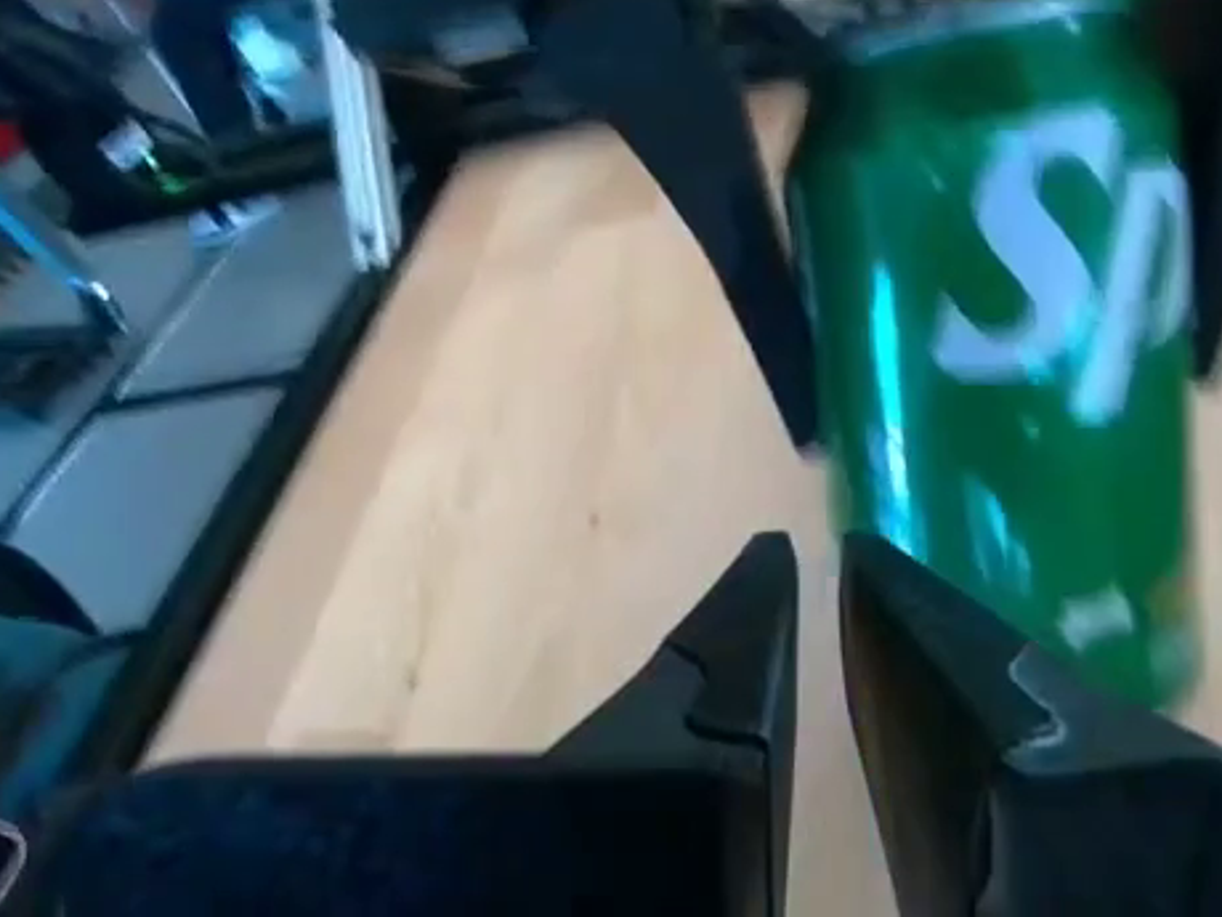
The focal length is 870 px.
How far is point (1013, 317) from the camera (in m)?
0.12
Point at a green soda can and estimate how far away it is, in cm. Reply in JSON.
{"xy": [986, 182], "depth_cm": 11.9}
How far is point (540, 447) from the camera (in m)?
0.33
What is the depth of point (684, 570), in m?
0.27
